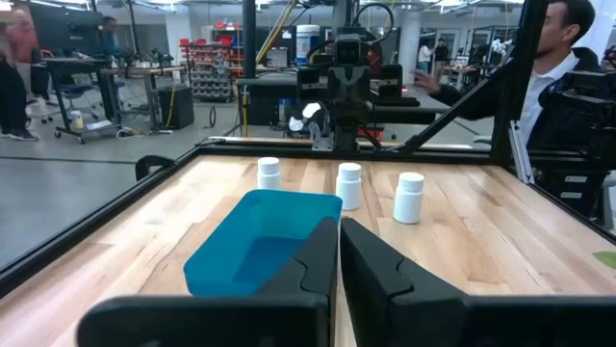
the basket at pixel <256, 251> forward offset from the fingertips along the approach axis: 24.1 cm
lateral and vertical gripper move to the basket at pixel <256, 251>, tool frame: left by 7.9 cm, then down by 16.7 cm
